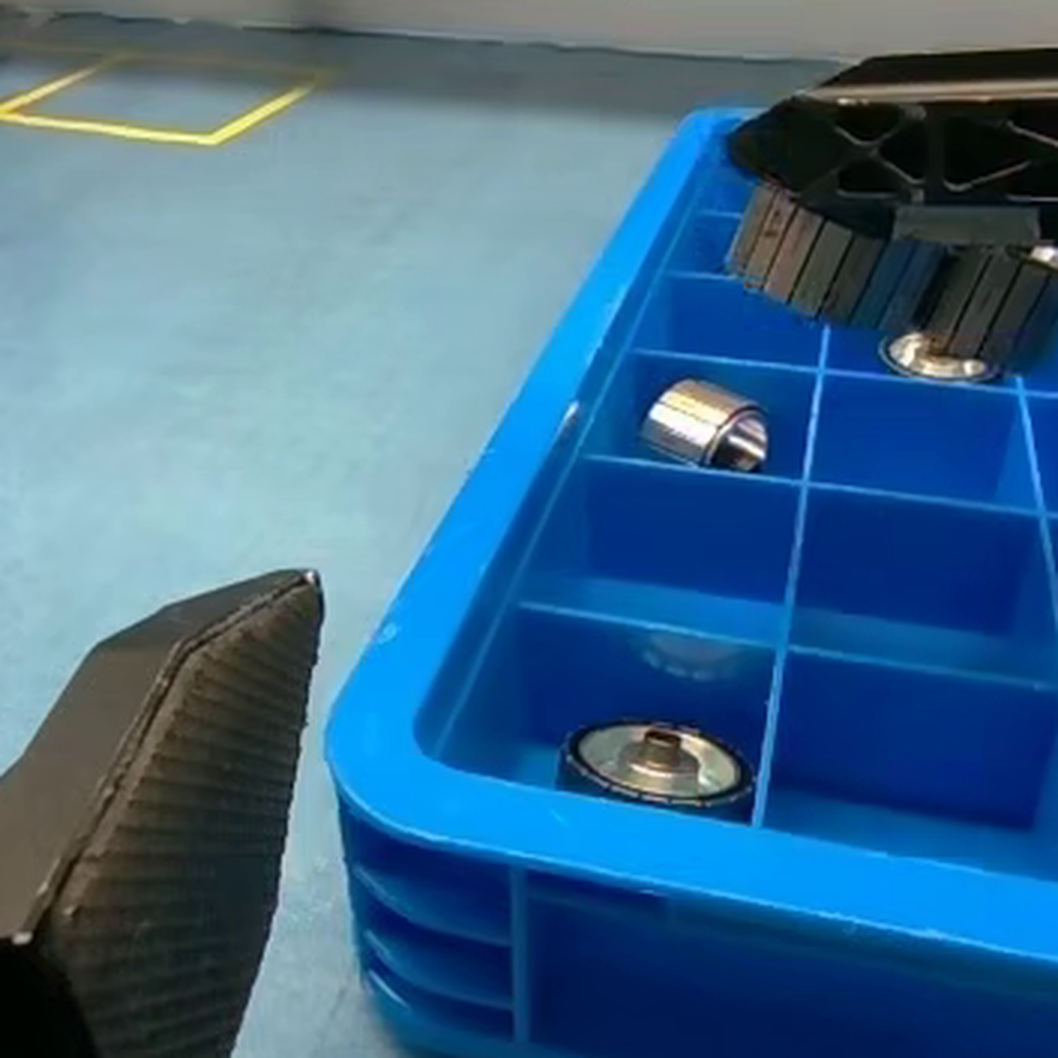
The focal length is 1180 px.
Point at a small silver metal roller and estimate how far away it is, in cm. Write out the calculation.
Position in the image: (696, 424)
Edges: (650, 412), (764, 435)
Size in pixels = √((764 − 650)² + (435 − 412)²) = 116 px
Real size ≈ 3.1 cm
Distance = focal length × real size ÷ size in pixels = 1180 × 3.1 ÷ 116 = 31.5 cm
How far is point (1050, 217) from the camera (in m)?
0.171
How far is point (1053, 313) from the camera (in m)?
0.209
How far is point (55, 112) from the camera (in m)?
0.730
